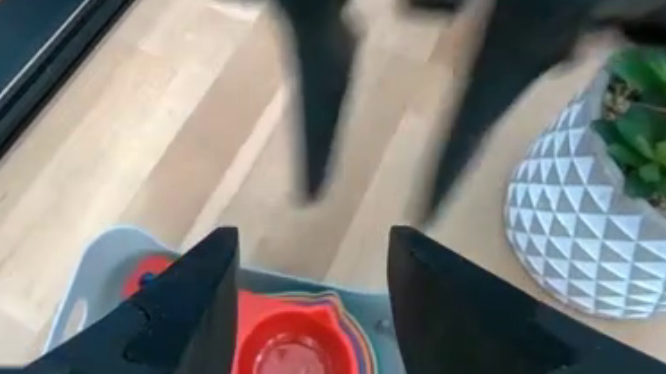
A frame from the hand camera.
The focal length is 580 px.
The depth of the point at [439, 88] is 46.7cm.
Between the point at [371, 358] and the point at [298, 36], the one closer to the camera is the point at [298, 36].
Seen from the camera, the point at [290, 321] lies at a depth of 30.4cm.
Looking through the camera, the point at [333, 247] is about 39.5cm away.
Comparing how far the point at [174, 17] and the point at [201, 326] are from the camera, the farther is the point at [174, 17].
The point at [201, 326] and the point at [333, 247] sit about 32.7cm from each other.
